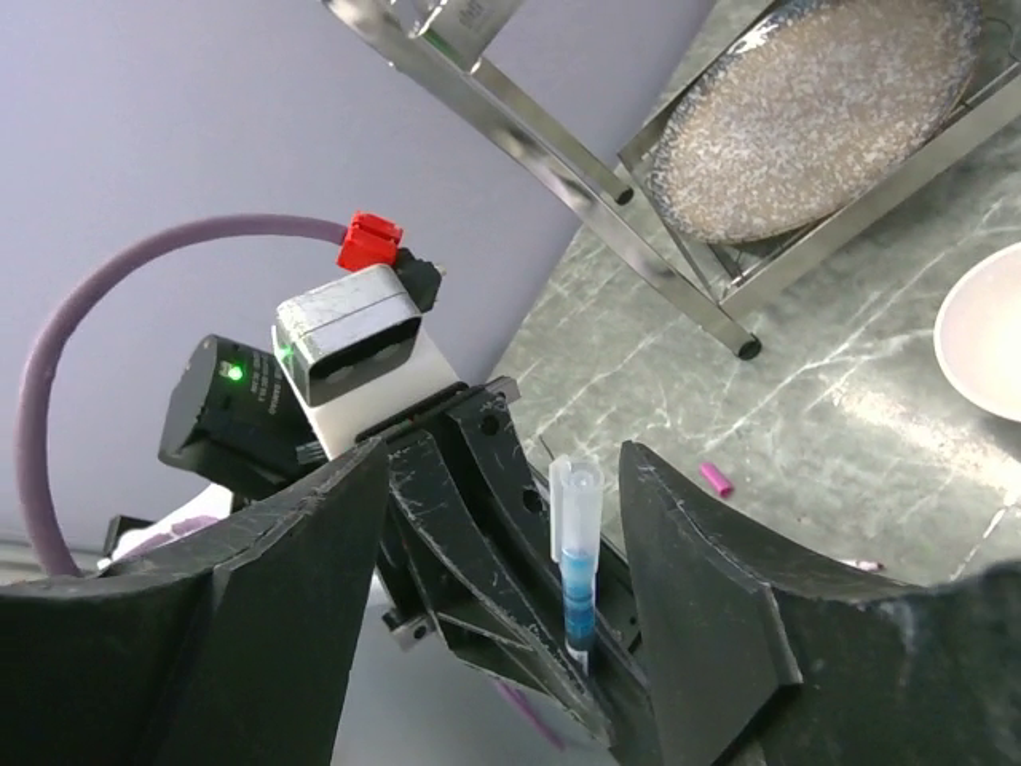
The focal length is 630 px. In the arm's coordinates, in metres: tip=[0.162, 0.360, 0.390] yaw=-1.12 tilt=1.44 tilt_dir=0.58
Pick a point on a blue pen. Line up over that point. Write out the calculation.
Blue pen: pixel (576, 479)
Spot straight below the gripper: (942, 624)
Error right in the picture ≈ 0.002 m
Error up in the picture ≈ 0.000 m
Picture right, in the arm's axes = (cos(yaw), sin(yaw)) = (cos(-1.12), sin(-1.12)) = (0.436, -0.900)
Picture up, in the arm's axes = (-sin(yaw), cos(yaw)) = (0.900, 0.436)
Move = error right × picture right + error up × picture up = 0.002 × (0.436, -0.900) + 0.000 × (0.900, 0.436) = (0.001, -0.002) m
Target = tip + move = (0.162, 0.360) + (0.001, -0.002) = (0.163, 0.358) m
Length of the move = √(0.001² + (-0.002)²) = 0.002 m
Lined up to begin with (within 0.02 m)? 0.002 < 0.02, so yes
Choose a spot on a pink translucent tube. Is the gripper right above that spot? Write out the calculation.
Pink translucent tube: pixel (710, 471)
Spot straight below the gripper: (942, 624)
Error right in the picture ≈ -0.133 m
Error up in the picture ≈ 0.132 m
Picture right, in the arm's axes = (cos(yaw), sin(yaw)) = (cos(-1.12), sin(-1.12)) = (0.436, -0.900)
Picture up, in the arm's axes = (-sin(yaw), cos(yaw)) = (0.900, 0.436)
Move = error right × picture right + error up × picture up = -0.133 × (0.436, -0.900) + 0.132 × (0.900, 0.436) = (0.061, 0.177) m
Target = tip + move = (0.162, 0.360) + (0.061, 0.177) = (0.223, 0.537) m
Length of the move = √(0.061² + 0.177²) = 0.187 m
Lined up (within 0.02 m)? 0.187 ≥ 0.02, so no
